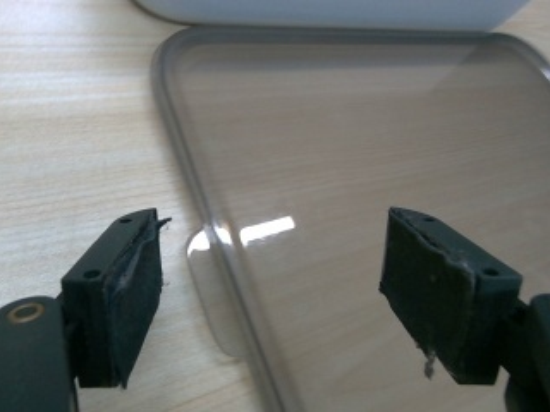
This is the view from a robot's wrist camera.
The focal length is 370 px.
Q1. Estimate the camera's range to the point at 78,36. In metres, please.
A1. 0.154 m

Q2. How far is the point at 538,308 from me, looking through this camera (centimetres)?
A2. 6.7 cm

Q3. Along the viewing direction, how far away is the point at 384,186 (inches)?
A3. 7.4 in

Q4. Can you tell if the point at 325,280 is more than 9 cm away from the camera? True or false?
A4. true

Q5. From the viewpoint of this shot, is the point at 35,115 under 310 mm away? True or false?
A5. true

